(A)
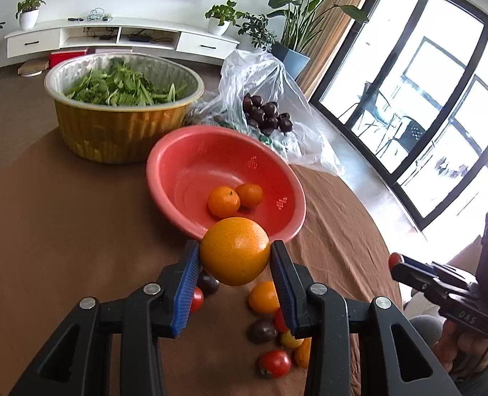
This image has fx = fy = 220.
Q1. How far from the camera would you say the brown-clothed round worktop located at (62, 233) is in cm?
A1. 17.7 cm

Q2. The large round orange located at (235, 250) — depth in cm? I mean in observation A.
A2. 10.8 cm

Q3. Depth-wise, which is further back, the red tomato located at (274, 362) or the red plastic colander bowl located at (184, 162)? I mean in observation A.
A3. the red plastic colander bowl

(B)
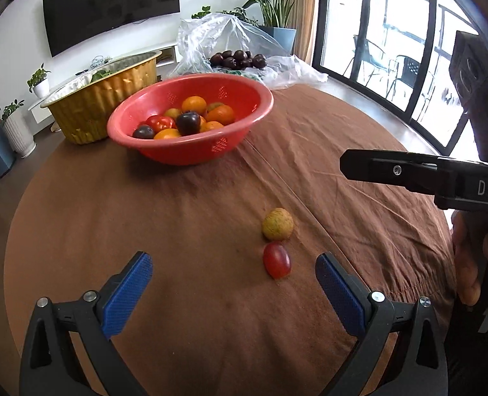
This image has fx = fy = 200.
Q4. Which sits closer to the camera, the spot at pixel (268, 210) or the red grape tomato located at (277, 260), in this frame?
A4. the red grape tomato located at (277, 260)

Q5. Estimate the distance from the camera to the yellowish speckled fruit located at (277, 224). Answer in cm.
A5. 14.3 cm

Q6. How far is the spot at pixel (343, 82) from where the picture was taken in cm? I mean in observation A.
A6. 222.1 cm

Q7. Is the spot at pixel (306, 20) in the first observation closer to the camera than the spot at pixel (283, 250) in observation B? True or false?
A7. false

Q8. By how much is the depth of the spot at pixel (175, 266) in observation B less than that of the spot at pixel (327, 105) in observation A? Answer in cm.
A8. 234.9 cm

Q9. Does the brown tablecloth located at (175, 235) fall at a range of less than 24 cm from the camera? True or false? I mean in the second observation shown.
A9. true

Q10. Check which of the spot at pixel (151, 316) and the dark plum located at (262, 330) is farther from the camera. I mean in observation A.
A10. the dark plum located at (262, 330)

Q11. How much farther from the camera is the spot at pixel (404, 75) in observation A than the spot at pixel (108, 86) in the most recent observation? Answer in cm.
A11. 139.2 cm

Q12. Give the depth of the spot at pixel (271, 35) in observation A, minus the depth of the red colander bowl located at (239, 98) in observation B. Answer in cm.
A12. 134.8 cm

